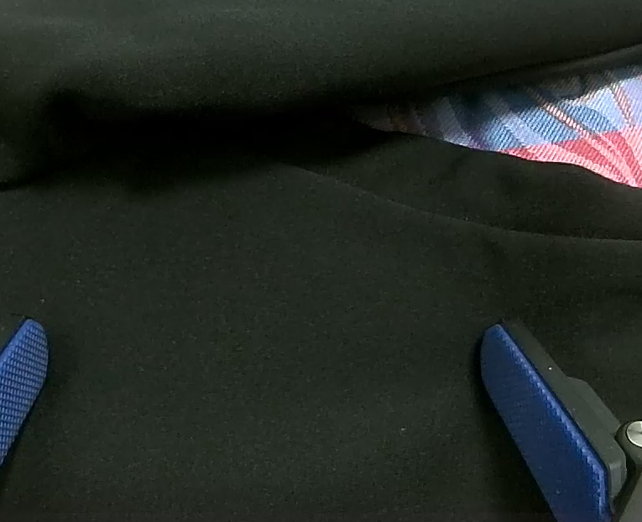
[request] Tell me if the point at column 121, row 8 is nearer to the camera than 19 centimeters. Write 1 for yes and 0 for no.
[reply] 1
[request] Who's farther from the camera here, the point at column 556, row 257 or the point at column 419, row 520?
[reply] The point at column 556, row 257
[request] Find the distance between the point at column 188, row 47 and the camera.
[reply] Approx. 10.2 centimeters
